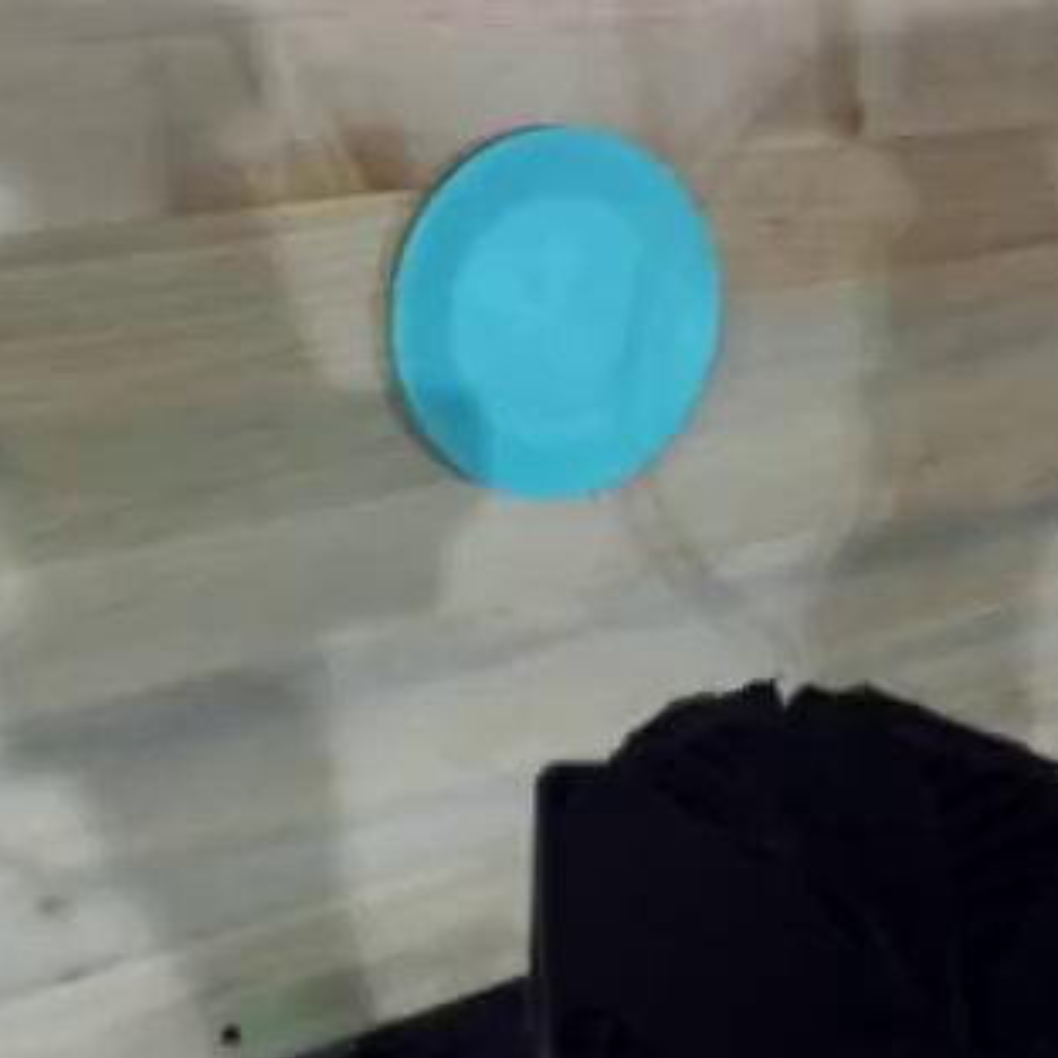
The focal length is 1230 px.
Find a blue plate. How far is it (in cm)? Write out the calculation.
Location: (554, 286)
Opposite edges: (554, 130), (554, 496)
Size in the image = 496 - 130 = 366 px
Physical size: about 11.4 cm
Distance = focal length * physical size / size in the image = 1230 * 11.4 / 366 = 38.3 cm
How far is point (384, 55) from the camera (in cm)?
35.8
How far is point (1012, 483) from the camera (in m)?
0.50
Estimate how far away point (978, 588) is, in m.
0.51
